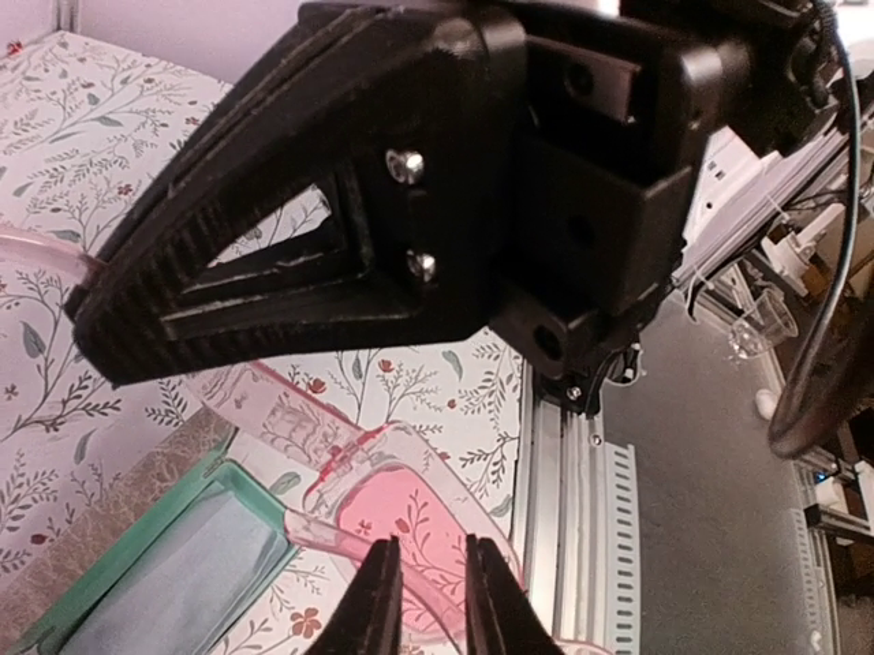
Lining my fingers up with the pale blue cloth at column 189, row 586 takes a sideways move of 12.9 cm to the left.
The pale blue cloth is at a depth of 19.4 cm.
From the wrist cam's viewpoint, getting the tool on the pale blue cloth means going down.
